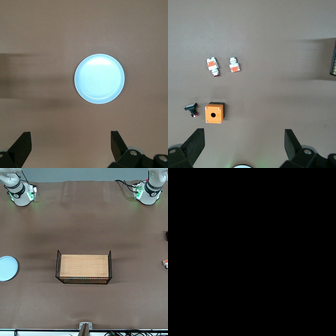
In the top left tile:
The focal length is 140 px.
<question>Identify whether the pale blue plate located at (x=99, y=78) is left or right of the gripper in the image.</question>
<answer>right</answer>
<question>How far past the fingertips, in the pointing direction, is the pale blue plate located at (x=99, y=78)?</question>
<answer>~35.3 centimeters</answer>
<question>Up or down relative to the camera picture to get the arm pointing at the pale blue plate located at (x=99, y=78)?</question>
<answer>up</answer>
